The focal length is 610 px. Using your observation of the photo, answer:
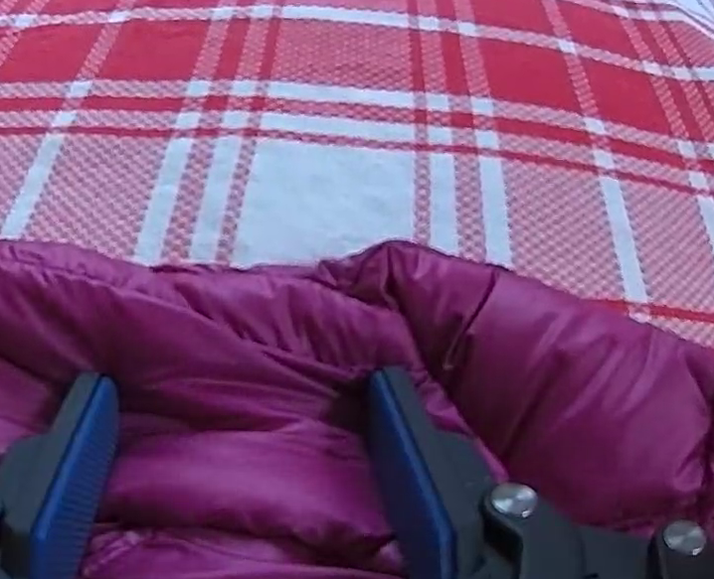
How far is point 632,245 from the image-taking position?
0.155m

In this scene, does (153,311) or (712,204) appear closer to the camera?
(153,311)

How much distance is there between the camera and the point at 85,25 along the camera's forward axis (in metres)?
0.186

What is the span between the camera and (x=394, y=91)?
179mm

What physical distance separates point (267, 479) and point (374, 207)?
73mm

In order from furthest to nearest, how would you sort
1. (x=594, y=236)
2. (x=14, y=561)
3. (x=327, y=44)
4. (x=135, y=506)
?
(x=327, y=44), (x=594, y=236), (x=135, y=506), (x=14, y=561)

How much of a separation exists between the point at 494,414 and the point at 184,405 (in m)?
0.063

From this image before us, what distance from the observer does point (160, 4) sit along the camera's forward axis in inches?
7.74

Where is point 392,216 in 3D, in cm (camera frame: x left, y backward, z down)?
(-0.9, -15.0, -1.8)

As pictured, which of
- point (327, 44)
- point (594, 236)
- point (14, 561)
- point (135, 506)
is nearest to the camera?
point (14, 561)

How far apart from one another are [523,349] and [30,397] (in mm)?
102

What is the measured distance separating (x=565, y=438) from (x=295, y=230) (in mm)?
78

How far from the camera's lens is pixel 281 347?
0.123 meters

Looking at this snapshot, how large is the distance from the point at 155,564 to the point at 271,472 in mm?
28

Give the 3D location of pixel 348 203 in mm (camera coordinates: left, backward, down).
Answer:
(2, -152, -21)

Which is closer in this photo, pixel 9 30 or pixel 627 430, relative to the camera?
pixel 627 430

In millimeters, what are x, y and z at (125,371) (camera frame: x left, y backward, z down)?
(46, -115, 17)

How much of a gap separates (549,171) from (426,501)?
0.111 metres

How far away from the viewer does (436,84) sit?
0.603 ft

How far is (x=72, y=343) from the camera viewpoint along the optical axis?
0.114 m

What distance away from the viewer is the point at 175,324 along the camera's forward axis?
11.6 centimetres

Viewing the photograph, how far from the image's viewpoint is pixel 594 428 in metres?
0.115

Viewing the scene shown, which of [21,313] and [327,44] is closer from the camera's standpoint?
[21,313]
